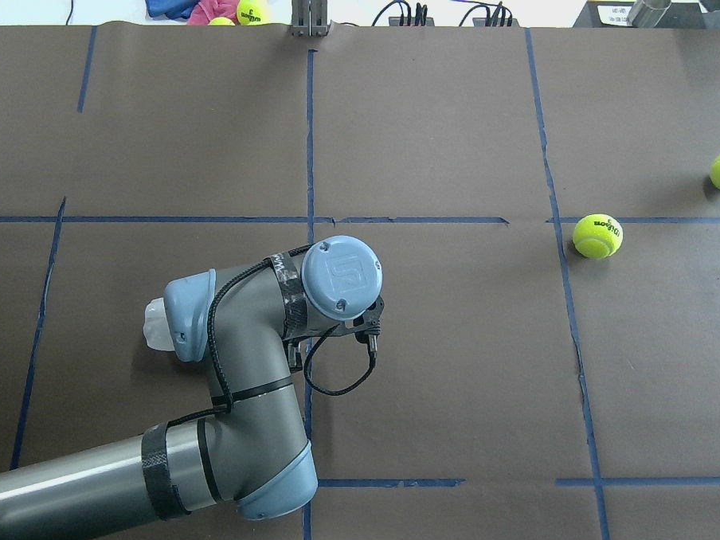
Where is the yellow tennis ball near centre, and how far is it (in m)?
(598, 236), 0.825 m
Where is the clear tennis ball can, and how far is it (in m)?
(155, 328), 0.766 m
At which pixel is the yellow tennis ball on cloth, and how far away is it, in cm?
(248, 12), 111.9 cm
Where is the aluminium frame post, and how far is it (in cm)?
(309, 17), 99.0 cm
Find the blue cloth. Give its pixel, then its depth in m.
(179, 9), 1.173 m
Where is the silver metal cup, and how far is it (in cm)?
(644, 13), 107.9 cm
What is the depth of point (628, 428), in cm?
78.8
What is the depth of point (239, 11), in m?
1.14
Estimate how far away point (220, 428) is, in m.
0.48
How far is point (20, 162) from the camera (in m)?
0.93
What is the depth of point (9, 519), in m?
0.45
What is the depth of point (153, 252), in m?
0.88
